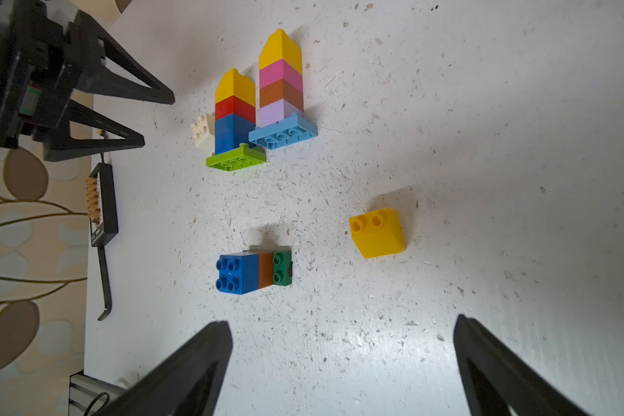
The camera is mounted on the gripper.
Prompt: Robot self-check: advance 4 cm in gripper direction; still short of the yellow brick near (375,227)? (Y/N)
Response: Y

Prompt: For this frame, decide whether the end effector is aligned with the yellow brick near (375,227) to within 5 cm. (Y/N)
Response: Y

